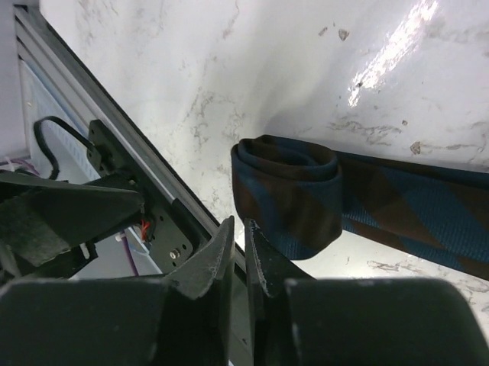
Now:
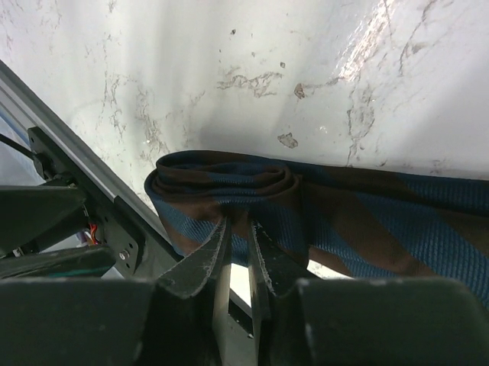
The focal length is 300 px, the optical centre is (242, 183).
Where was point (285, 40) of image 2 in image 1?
[414, 103]
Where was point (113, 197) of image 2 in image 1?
[172, 198]
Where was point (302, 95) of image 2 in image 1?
[418, 152]
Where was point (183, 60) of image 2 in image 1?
[295, 96]
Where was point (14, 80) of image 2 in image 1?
[83, 72]
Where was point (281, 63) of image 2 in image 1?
[403, 121]
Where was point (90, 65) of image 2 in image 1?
[183, 77]
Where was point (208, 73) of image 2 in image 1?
[321, 113]
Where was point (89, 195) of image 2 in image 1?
[148, 194]
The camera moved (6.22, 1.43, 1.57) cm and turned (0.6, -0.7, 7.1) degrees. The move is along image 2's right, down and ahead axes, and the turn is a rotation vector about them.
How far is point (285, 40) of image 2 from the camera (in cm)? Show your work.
Match in image 1: (414, 103)
Lens distortion: small
Without the rotation = (414, 103) rotated by (-0.6, 0.7, -7.1) degrees = (407, 85)
Disparity in x = 407 − 285 = 122 px
Pixels from centre = 407 − 242 = 165 px
Depth = (focal length × move right − pixels from centre × move ahead) / disparity = (300 × 6.22 − 165 × 1.57) / 122 = (1866 − 259.05) / 122 = 1606.95 / 122 = 13.2 cm
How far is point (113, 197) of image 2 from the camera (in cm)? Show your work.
Match in image 1: (172, 198)
Lens distortion: small
Without the rotation = (172, 198) rotated by (-0.6, 0.7, -7.1) degrees = (178, 209)
Disparity in x = 178 − 113 = 65 px
Pixels from centre = 178 − 242 = -64 px
Depth = (focal length × move right − pixels from centre × move ahead) / disparity = (300 × 6.22 − (-64) × 1.57) / 65 = (1866 − (-100.48)) / 65 = 1966.48 / 65 = 30.3 cm
